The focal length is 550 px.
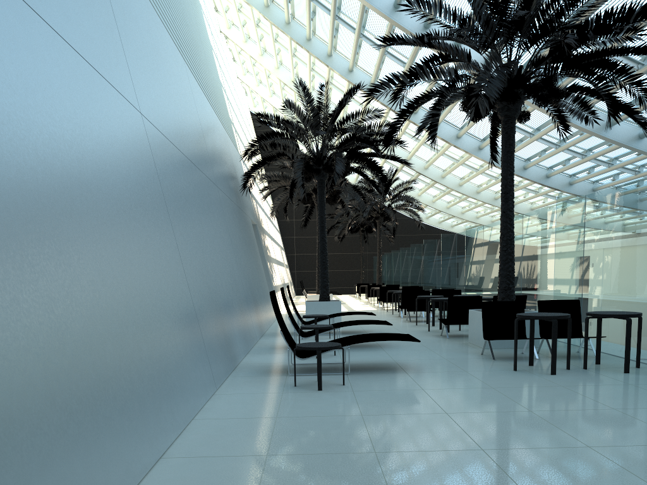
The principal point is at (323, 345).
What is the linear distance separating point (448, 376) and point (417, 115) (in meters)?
16.6

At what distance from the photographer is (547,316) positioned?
716 centimetres

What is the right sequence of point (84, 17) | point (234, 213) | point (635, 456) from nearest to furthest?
point (635, 456)
point (84, 17)
point (234, 213)

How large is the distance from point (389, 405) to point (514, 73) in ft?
23.9

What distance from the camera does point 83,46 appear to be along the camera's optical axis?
473 cm

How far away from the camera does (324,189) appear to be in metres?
15.6

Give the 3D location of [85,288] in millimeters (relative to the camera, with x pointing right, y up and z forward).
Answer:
(-1531, 365, 3545)

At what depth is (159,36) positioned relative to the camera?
871 centimetres

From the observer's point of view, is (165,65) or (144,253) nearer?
(144,253)

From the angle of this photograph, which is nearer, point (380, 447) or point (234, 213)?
point (380, 447)

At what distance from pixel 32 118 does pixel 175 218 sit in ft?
10.8

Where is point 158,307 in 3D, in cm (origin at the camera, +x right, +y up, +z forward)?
(-151, 35, 505)

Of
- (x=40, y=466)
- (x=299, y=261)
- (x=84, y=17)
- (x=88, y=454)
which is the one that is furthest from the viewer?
(x=299, y=261)

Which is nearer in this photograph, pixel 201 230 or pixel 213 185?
pixel 201 230

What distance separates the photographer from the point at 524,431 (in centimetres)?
468

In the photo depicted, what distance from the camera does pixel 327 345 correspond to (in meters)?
6.67

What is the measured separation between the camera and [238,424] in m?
5.09

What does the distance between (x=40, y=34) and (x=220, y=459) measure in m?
3.26

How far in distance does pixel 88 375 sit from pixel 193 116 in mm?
8321

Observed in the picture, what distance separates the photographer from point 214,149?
12314mm

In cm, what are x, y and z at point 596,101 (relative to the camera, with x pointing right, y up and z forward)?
(705, 629, 1421)

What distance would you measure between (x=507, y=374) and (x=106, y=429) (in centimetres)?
544

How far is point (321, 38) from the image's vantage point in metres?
20.6
